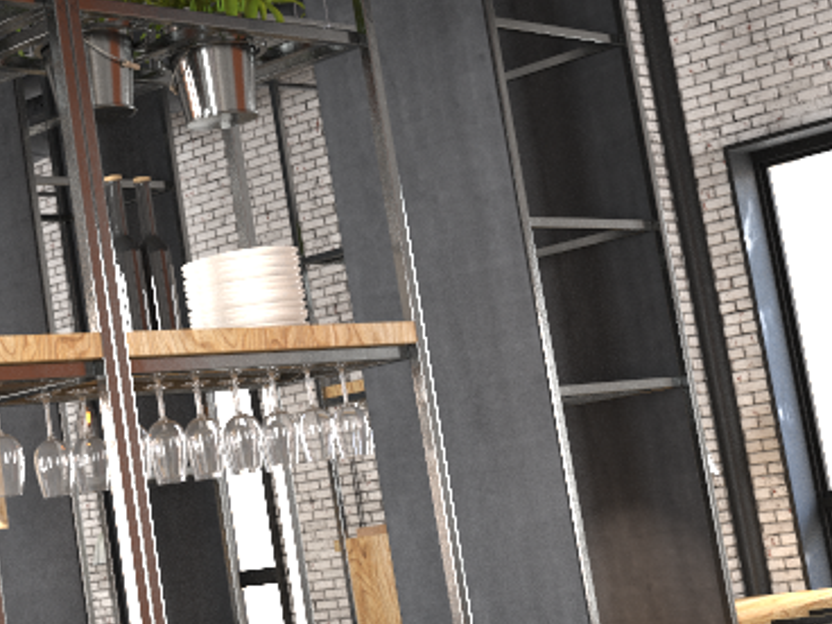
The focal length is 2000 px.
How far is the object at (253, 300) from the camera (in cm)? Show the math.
Endpoints: (187, 302), (303, 302)
True span ≈ 32.8 cm
Span in the image = 303 - 187 = 116 px
Distance = focal length * true span / span in the image = 2000 * 32.8 / 116 = 565.5 cm
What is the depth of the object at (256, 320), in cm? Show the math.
Endpoints: (189, 319), (307, 314)
True span ≈ 33.2 cm
Span in the image = sqrt((307 - 189)^2 + (319 - 314)^2) = 118 px
Distance = focal length * true span / span in the image = 2000 * 33.2 / 118 = 562.7 cm
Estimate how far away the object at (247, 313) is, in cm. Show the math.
Endpoints: (188, 317), (307, 312)
True span ≈ 33.8 cm
Span in the image = sqrt((307 - 188)^2 + (317 - 312)^2) = 119 px
Distance = focal length * true span / span in the image = 2000 * 33.8 / 119 = 568.1 cm
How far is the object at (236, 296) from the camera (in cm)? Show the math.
Endpoints: (186, 297), (302, 298)
True span ≈ 32.8 cm
Span in the image = sqrt((302 - 186)^2 + (298 - 297)^2) = 116 px
Distance = focal length * true span / span in the image = 2000 * 32.8 / 116 = 565.5 cm
